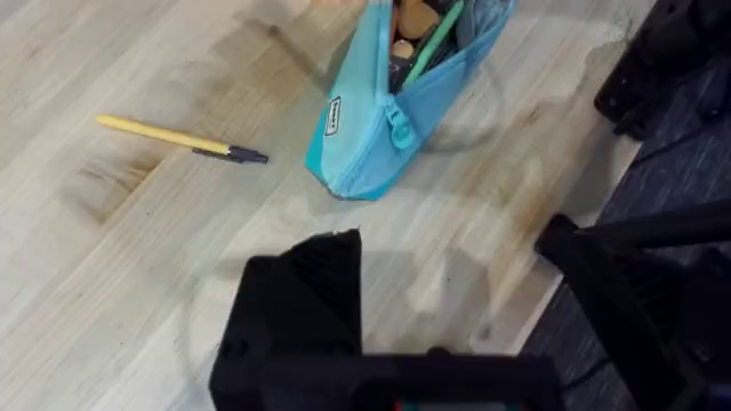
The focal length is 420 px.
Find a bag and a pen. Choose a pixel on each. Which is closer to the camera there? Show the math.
Bag: at (383, 115), depth ≈ 29.6 cm
Pen: at (183, 140), depth ≈ 36.0 cm
Depths: 29.6 < 36.0
Closer to the camera: bag
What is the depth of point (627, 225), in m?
0.31
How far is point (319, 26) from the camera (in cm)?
40.6
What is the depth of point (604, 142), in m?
0.43
